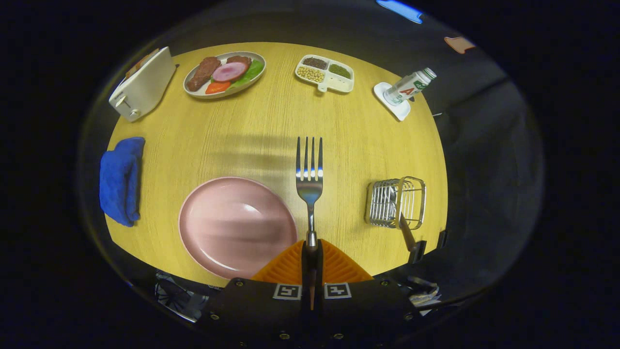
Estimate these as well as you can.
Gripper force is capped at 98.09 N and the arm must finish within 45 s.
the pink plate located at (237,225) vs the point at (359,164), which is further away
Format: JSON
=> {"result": "point at (359,164)"}
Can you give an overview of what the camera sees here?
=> A fisheye view shows a gripper holding a fork over a light wooden table. On the table are a pink plate, a blue cloth, a wire basket, a dish of food, a sectioned dish, a white container and a bottle-like item on a white base. The surroundings are dark.
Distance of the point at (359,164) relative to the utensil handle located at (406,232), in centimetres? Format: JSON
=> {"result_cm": 18.9}
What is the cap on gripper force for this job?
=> The gripper force is capped at 98.09 N.
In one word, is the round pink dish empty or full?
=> Empty
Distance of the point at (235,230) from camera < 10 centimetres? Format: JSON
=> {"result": false}
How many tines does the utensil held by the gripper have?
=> Four tines
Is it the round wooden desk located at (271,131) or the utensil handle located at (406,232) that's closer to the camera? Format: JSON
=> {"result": "utensil handle"}
